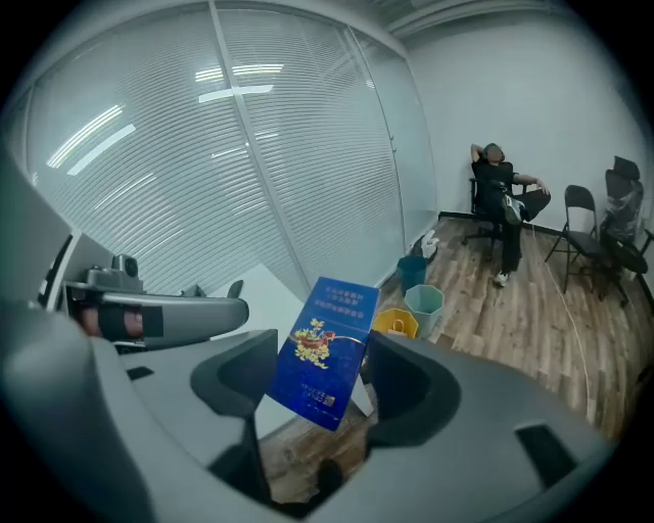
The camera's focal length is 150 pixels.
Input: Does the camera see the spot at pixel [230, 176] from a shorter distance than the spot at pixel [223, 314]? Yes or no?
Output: No
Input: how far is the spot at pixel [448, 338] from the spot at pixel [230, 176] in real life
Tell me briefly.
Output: Around 1.443 metres, point to point.
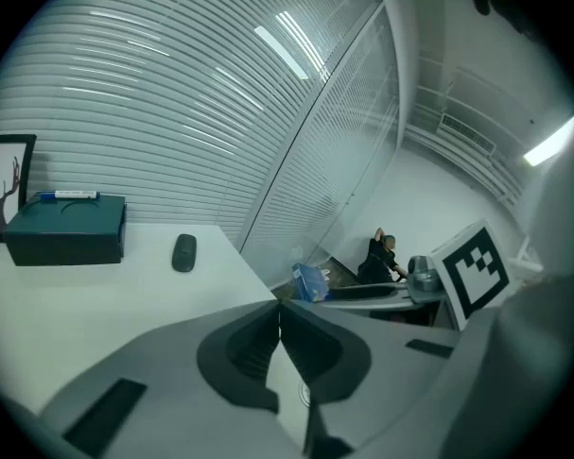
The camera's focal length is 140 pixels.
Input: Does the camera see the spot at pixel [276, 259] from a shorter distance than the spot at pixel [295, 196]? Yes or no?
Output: No
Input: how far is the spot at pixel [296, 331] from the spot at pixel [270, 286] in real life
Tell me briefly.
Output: Around 1.334 metres, point to point.
